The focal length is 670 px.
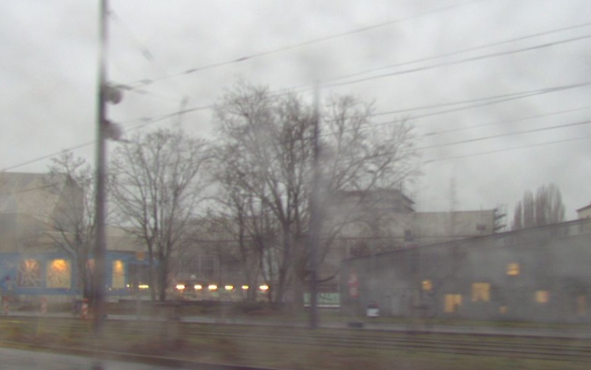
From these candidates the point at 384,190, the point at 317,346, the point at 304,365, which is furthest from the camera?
the point at 384,190

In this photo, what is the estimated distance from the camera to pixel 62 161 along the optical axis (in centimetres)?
5975

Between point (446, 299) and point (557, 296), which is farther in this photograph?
point (446, 299)

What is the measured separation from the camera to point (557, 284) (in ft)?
132

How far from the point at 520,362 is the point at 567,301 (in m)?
28.6

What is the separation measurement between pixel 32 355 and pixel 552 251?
3326 cm

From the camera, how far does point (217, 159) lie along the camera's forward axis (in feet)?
167

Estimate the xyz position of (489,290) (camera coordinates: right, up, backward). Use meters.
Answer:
(12.67, -6.69, -43.19)

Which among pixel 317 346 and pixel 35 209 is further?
pixel 35 209

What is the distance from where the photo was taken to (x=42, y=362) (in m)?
14.8

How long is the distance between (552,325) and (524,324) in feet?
5.70

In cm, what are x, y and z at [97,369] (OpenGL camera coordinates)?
(-408, -367, -1343)

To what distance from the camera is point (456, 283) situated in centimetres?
3781

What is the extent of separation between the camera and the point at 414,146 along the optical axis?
6447 centimetres

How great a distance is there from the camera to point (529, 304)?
41.2 m

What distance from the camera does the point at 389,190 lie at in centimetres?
6556

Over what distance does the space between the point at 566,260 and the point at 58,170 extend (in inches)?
1696

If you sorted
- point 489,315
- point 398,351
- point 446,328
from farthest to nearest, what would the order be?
point 489,315
point 446,328
point 398,351

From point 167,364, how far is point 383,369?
14.1 ft

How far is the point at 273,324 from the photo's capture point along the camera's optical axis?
4527 centimetres

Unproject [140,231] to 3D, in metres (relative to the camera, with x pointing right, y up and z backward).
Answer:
(-13.82, -4.03, -59.90)

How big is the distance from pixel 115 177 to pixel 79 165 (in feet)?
12.2

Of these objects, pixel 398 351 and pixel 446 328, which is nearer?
pixel 398 351
